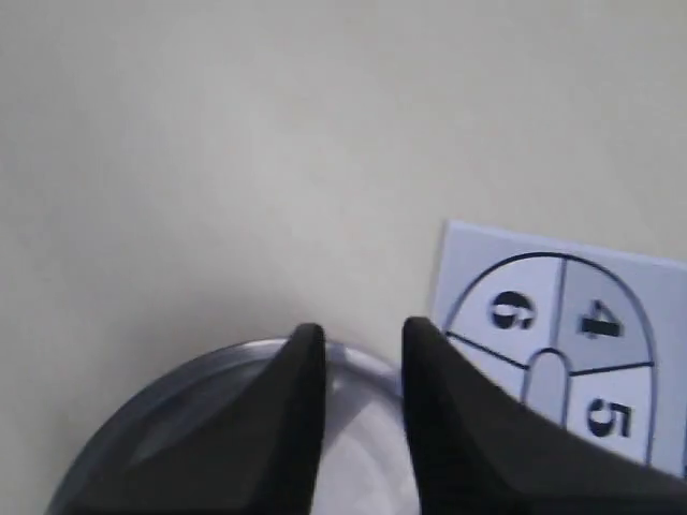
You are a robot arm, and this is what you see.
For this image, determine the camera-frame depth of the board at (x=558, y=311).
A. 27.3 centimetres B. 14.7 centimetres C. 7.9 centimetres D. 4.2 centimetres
A
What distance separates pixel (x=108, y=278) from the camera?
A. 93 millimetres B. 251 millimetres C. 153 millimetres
B
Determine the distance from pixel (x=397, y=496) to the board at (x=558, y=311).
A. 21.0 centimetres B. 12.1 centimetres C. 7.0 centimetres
B
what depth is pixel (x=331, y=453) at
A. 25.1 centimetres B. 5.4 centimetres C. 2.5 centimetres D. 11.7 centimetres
A
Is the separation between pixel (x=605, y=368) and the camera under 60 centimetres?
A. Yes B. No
A
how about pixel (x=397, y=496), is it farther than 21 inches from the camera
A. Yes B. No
B
